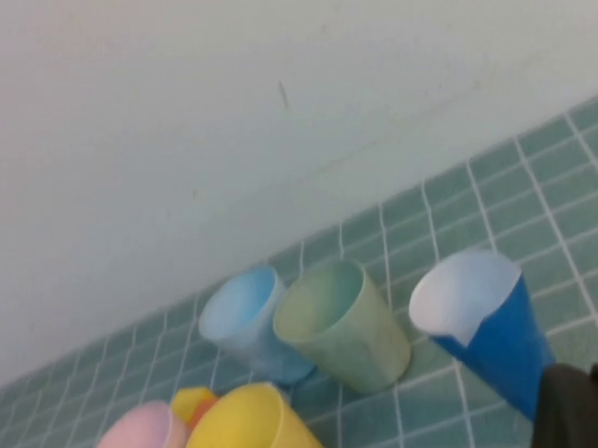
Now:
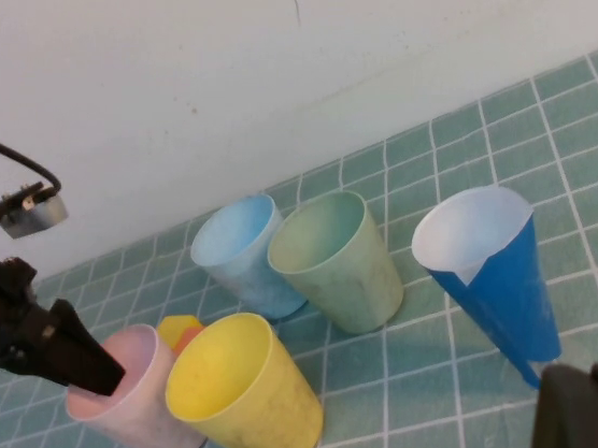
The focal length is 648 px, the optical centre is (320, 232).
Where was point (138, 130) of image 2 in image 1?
[144, 209]
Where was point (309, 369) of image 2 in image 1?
[323, 432]
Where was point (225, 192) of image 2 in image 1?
[230, 263]
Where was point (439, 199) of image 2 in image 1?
[437, 257]
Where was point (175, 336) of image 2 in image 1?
[190, 410]
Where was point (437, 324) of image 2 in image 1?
[446, 379]
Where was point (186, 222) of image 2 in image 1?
[194, 295]
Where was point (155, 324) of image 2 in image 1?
[169, 400]
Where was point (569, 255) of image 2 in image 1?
[568, 303]
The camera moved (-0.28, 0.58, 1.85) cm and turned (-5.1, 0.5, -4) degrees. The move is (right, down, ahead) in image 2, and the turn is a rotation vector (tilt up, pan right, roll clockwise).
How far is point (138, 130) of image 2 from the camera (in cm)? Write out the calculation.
Match in image 1: (144, 209)
Lens distortion: small
Without the rotation = (144, 209) rotated by (5.1, -0.5, 4) degrees = (141, 138)
Shift in y = 138 - 130 = 8 px, too small to triangulate
Depth by eye ~ 67.7 cm
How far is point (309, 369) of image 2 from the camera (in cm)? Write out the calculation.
Match in image 1: (323, 432)
Lens distortion: small
Without the rotation = (323, 432) rotated by (5.1, -0.5, 4) degrees = (306, 370)
Shift in x = 306 - 309 = -3 px, too small to triangulate
Depth by eye ~ 48.9 cm
